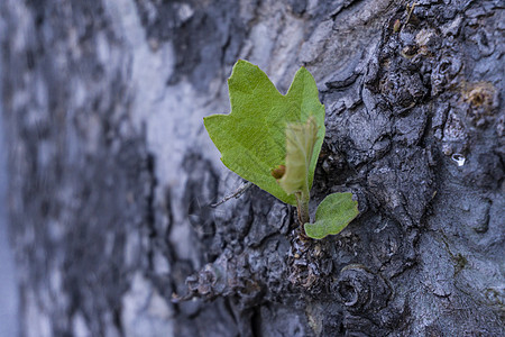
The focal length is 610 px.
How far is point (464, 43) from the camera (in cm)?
19.9
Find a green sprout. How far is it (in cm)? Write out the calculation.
Position in the image: (278, 143)
Opposite edges: (233, 66), (334, 233)
Apparent size = sqrt((334 - 233)^2 + (233 - 66)^2) = 195 px
Real size: about 6.5 cm
Distance = focal length * real size / apparent size = 610 * 6.5 / 195 = 20.3 cm
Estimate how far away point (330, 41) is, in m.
0.248
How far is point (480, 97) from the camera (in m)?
0.191
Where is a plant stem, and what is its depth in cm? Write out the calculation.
Position in the image: (302, 208)
Opposite edges: (301, 192), (302, 227)
Apparent size = sqrt((302 - 301)^2 + (227 - 192)^2) = 35 px
Real size: about 1.2 cm
Distance = focal length * real size / apparent size = 610 * 1.2 / 35 = 20.9 cm
